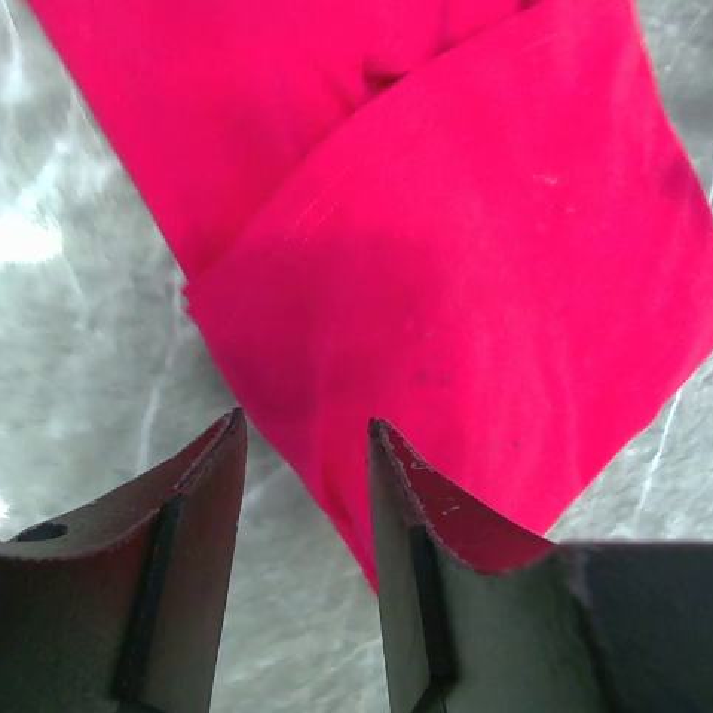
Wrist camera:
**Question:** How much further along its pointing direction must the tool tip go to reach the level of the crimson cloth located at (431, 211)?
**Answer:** Approximately 13 centimeters.

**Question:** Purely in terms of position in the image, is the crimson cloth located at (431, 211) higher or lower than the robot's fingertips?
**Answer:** The crimson cloth located at (431, 211) is higher in the image.

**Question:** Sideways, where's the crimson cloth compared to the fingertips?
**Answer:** Roughly 5 centimeters right for the crimson cloth.

